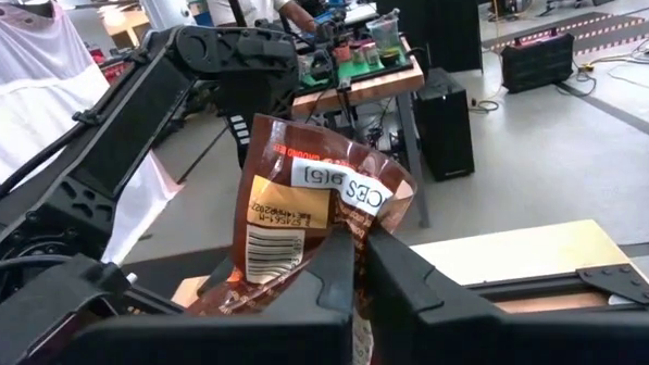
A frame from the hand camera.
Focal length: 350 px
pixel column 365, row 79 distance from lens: 5.8 feet
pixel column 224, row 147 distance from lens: 14.1 feet
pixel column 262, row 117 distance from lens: 0.4 feet
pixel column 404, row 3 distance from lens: 10.6 feet
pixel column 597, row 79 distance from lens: 9.8 feet
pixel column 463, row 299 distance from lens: 0.2 feet
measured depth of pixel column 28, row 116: 7.7 feet
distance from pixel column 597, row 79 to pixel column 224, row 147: 12.4 feet
